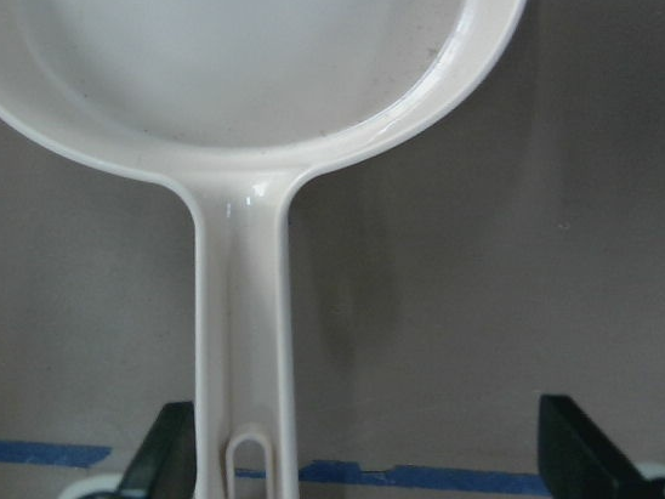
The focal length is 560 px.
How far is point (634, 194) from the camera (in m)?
0.277
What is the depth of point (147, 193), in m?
0.271
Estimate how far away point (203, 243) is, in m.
0.223
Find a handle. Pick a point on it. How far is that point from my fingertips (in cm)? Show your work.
Where the fingertips would meet: at (361, 410), depth ≈ 16.0 cm
Handle: at (243, 395), depth ≈ 22.1 cm
Ahead = object depth - fingertip depth = 22.1 - 16.0 = 6.1 cm
Right of the fingertips ≈ -4.2 cm
Down from the fingertips ≈ 1.6 cm
Total distance = √(ahead² + right² + down²) = √(6.1² + (-4.2)² + 1.6²) = 7.6 cm
